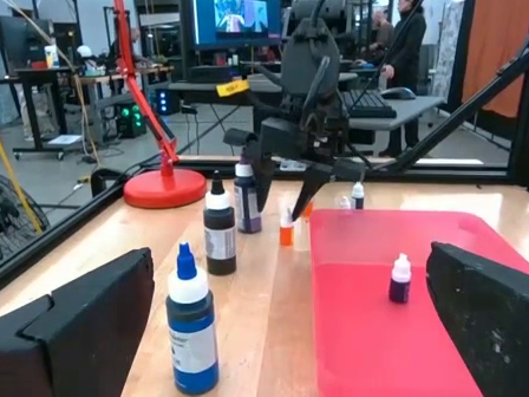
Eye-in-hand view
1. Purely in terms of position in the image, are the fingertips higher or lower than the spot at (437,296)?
In the image, the fingertips appear higher than the spot at (437,296).
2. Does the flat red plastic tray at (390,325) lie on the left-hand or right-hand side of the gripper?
From what I can see, right.
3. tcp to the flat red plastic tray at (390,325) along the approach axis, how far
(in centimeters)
Roughly 19.9 centimetres.
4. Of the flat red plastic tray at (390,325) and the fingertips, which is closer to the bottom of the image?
The flat red plastic tray at (390,325) is nearer the bottom of the image than the fingertips.
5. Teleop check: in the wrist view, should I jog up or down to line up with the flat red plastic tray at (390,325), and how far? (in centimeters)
It's 19.1 centimetres down.
